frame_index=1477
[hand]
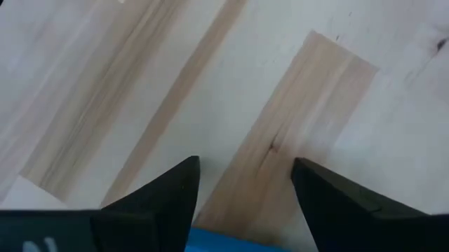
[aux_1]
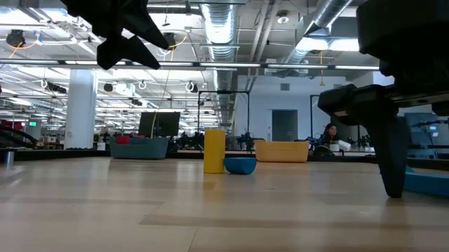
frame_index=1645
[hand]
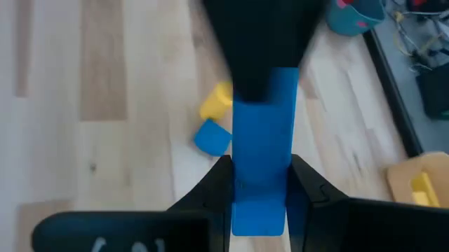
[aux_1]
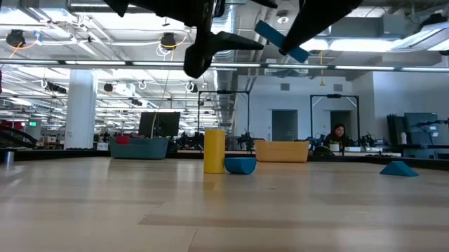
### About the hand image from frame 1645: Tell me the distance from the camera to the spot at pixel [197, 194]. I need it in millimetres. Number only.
67

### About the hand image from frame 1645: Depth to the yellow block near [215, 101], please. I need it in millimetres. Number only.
245

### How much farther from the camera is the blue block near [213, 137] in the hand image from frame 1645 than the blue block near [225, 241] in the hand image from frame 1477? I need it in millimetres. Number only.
157

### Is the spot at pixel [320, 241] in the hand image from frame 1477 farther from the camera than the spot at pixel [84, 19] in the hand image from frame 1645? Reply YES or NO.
NO

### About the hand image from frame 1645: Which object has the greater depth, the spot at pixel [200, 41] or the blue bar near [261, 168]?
spot at pixel [200, 41]

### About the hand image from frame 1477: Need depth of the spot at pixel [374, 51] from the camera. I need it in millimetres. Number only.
106

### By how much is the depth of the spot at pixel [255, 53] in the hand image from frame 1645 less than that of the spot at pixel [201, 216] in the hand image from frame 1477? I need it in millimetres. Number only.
44

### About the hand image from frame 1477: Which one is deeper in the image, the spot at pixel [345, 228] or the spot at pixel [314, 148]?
spot at pixel [314, 148]

